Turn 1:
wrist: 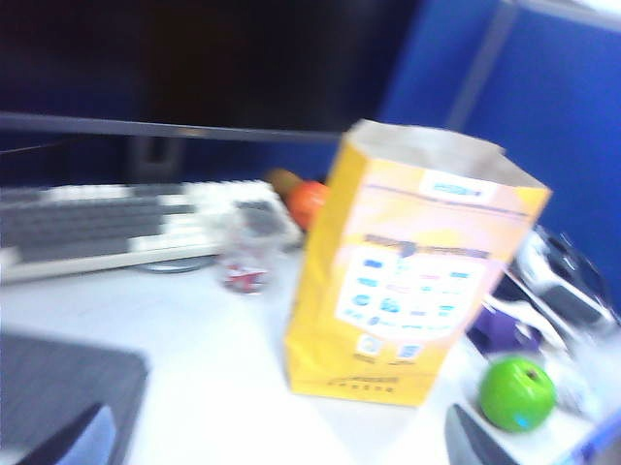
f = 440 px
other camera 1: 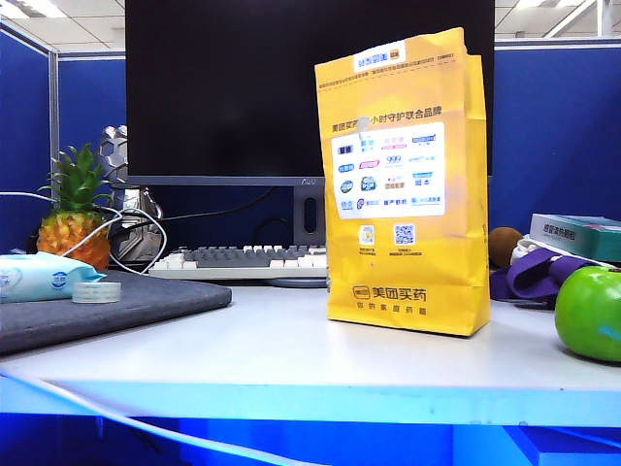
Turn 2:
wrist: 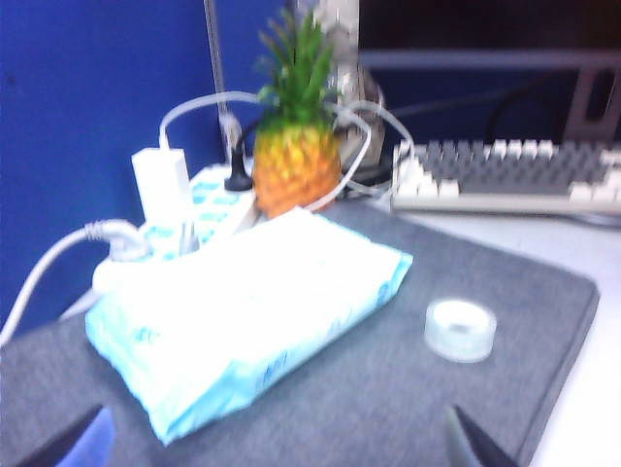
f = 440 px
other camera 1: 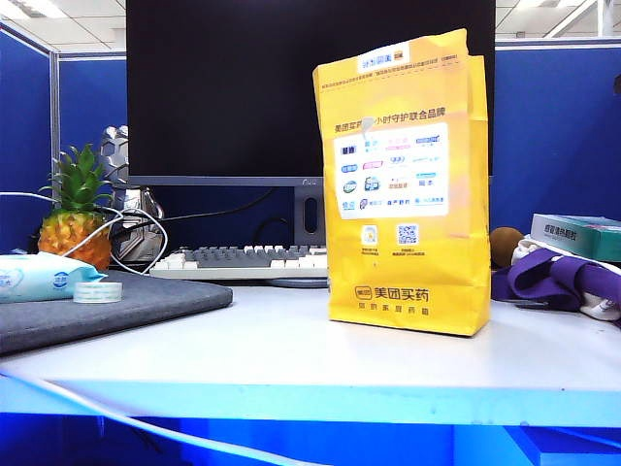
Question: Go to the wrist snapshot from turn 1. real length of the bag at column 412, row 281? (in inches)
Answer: 11.3 in

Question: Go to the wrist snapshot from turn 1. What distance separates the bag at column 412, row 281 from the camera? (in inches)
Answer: 14.8 in

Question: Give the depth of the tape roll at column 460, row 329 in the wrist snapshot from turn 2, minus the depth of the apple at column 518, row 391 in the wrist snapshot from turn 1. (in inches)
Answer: -6.5 in

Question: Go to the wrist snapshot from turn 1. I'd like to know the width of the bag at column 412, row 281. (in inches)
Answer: 6.6 in

